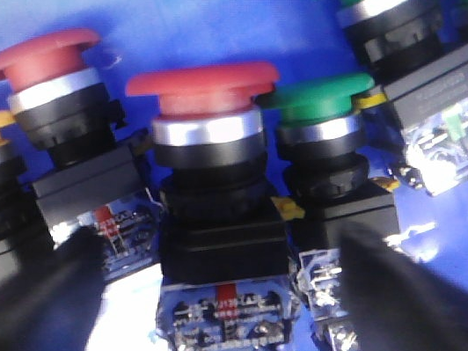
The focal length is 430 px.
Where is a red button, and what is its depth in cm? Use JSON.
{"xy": [46, 57], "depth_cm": 12.7}
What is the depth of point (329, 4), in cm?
15.7
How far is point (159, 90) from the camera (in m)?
0.10
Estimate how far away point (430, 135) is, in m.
0.14
